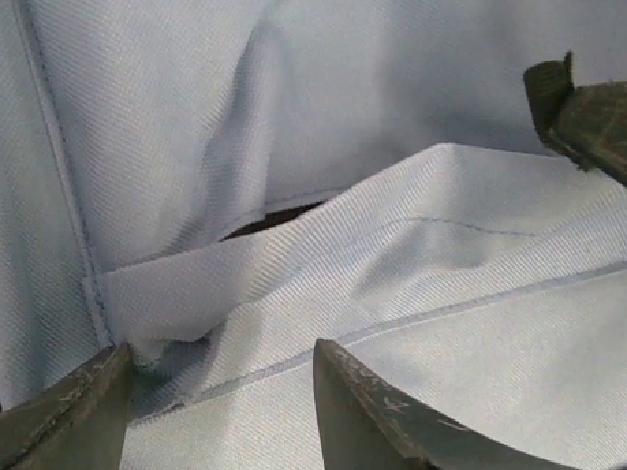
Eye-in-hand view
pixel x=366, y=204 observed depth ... 162 millimeters
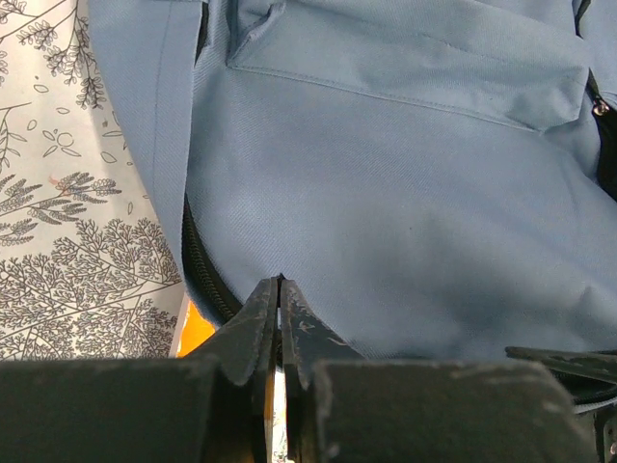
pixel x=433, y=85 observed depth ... 257 millimeters
